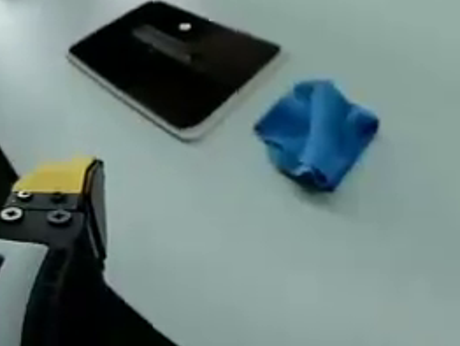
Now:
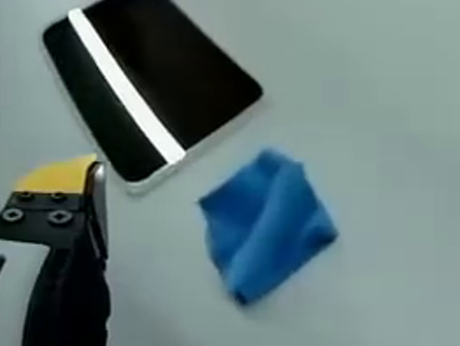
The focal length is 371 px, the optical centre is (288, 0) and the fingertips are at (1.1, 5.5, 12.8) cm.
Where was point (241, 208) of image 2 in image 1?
[292, 125]
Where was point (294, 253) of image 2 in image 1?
[350, 140]
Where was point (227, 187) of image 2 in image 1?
[275, 110]
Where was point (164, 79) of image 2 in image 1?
[192, 57]
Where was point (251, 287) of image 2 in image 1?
[326, 166]
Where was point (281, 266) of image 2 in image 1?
[344, 150]
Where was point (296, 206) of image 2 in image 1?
[337, 108]
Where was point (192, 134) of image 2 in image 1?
[229, 87]
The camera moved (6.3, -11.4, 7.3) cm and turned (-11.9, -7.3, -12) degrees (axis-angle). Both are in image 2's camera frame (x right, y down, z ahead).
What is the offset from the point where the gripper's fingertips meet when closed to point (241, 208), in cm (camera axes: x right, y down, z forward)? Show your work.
Same point in image 1: (292, 125)
Lens distortion: too large to triangulate
Estimated depth ≈ 24.7 cm
Right of the camera ≈ -3.5 cm
Down from the camera ≈ 15.7 cm
Offset = (right, down, depth) − fingertips = (-3.5, 15.7, 24.7) − (1.1, 5.5, 12.8) = (-4.6, 10.2, 11.9) cm
Between the fingers? no
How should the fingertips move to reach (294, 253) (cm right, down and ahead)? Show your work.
Same point in image 1: (350, 140)
Lens distortion: too large to triangulate
Estimated depth ≈ 22.0 cm
Right of the camera ≈ 0.4 cm
Down from the camera ≈ 18.1 cm
Offset = (right, down, depth) − fingertips = (0.4, 18.1, 22.0) − (1.1, 5.5, 12.8) = (-0.7, 12.6, 9.2) cm
Between the fingers? no
